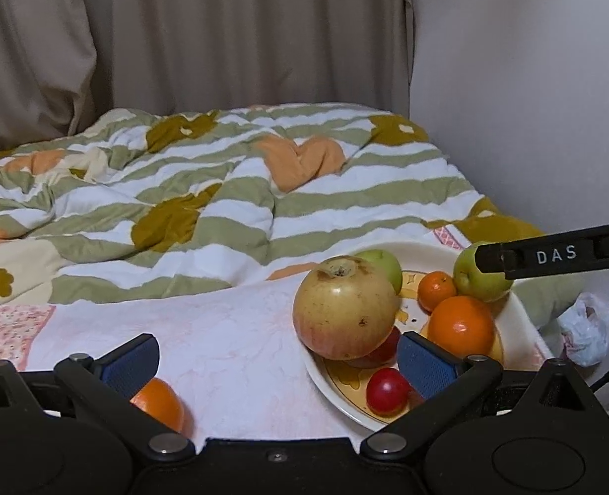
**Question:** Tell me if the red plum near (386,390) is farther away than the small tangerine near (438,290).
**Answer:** nope

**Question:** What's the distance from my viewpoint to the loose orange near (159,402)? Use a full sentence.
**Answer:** From the viewpoint of this photo, the loose orange near (159,402) is 212 mm away.

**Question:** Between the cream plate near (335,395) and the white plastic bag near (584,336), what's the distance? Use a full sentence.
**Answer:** The straight-line distance between the cream plate near (335,395) and the white plastic bag near (584,336) is 691 mm.

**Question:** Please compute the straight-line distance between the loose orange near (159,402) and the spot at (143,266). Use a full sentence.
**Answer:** The actual distance between the loose orange near (159,402) and the spot at (143,266) is close to 469 mm.

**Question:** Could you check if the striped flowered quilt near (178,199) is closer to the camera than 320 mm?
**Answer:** nope

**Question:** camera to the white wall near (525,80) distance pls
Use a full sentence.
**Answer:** The camera is separated from the white wall near (525,80) by 720 mm.

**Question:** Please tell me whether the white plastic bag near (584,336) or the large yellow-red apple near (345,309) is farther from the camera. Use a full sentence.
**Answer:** Checking the white plastic bag near (584,336) against the large yellow-red apple near (345,309), the farther from the camera turns out to be the white plastic bag.

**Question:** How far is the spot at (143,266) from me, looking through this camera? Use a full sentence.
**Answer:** Judging by eye, the spot at (143,266) is 631 mm from the camera.

